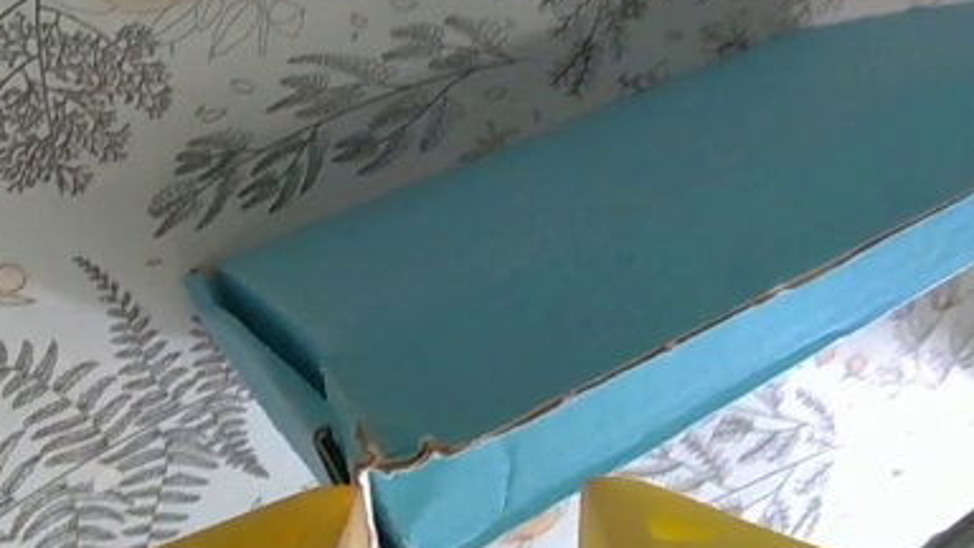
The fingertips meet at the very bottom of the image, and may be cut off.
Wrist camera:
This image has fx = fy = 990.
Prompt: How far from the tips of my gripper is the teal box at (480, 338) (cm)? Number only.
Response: 4.0

